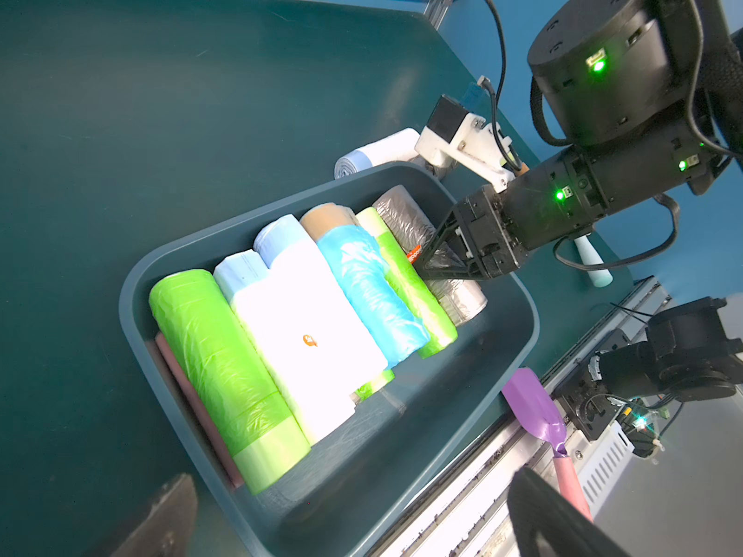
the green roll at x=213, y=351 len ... 14.2 centimeters
